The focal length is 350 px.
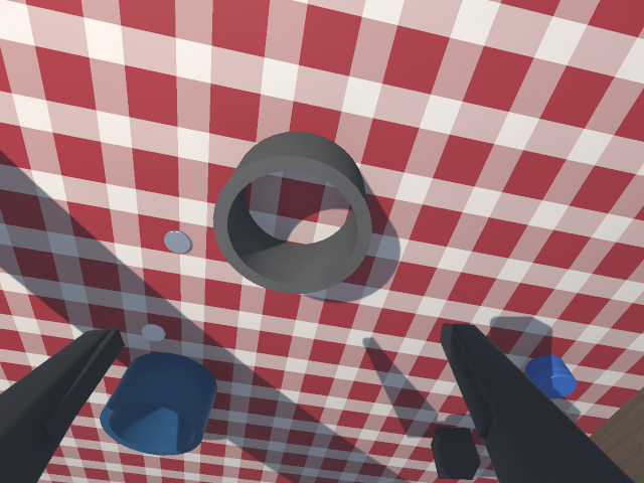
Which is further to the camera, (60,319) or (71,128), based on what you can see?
(60,319)

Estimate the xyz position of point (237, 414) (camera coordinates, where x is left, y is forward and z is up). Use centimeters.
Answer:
(9.2, 38.5, -18.9)

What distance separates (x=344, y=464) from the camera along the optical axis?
43.6 cm

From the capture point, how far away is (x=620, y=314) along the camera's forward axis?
0.972ft

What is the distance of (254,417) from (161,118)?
0.319m

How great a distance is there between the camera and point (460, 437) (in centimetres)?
37.9

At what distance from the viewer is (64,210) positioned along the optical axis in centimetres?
25.6

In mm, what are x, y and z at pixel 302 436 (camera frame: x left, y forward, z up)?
(23, 405, -224)

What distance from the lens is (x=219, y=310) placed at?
305 millimetres

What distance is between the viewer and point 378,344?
32.2 centimetres

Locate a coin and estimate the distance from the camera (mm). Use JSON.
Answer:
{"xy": [177, 242], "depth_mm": 266}

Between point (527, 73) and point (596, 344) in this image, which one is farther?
point (596, 344)

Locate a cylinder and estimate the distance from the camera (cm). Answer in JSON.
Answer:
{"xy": [550, 375], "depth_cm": 30.7}

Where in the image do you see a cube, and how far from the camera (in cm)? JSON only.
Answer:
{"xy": [455, 453], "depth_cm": 36.5}

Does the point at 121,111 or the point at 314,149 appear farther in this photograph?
the point at 121,111

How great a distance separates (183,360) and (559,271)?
0.334 metres

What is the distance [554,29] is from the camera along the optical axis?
19.0cm

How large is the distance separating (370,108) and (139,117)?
5.66 inches

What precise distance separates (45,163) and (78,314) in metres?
0.141

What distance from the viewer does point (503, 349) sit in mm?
322
